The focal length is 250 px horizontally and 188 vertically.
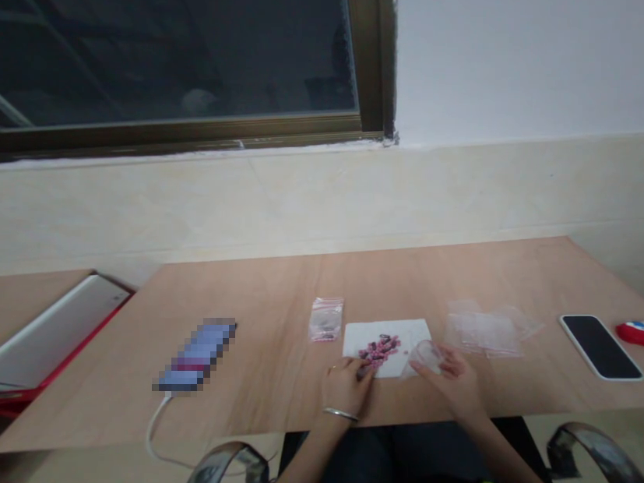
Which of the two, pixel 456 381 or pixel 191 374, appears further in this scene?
pixel 191 374

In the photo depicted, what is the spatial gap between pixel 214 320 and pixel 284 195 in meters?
0.384

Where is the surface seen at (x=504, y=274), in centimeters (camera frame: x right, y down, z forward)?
(45.6, 10.8, 55.2)

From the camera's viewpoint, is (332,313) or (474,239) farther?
(474,239)

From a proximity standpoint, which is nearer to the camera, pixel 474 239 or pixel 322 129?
pixel 322 129

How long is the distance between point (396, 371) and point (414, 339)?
84 millimetres

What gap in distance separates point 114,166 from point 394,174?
1.897ft

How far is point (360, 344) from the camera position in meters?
0.486

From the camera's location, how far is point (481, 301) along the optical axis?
1.617 ft

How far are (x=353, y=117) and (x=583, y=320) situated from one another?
695 mm

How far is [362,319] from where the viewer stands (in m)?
0.540

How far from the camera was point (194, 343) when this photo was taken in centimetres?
56.6

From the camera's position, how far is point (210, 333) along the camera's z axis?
0.567 m

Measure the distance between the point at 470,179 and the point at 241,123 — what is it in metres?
0.489

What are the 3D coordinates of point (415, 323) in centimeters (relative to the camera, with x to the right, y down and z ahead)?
(19.6, 23.0, 49.6)

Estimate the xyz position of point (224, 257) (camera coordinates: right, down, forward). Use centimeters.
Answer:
(-27.1, 6.7, 82.2)

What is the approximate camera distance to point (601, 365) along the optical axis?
12.83 inches

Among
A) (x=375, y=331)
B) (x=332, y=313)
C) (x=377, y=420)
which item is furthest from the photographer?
(x=332, y=313)

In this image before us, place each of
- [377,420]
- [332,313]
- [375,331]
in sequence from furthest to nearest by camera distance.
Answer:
[332,313] > [375,331] > [377,420]

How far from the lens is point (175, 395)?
50.0cm

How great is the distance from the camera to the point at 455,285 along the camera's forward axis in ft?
1.827

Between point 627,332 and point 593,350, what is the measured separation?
3.32 inches

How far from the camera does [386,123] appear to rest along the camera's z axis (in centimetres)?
48.8
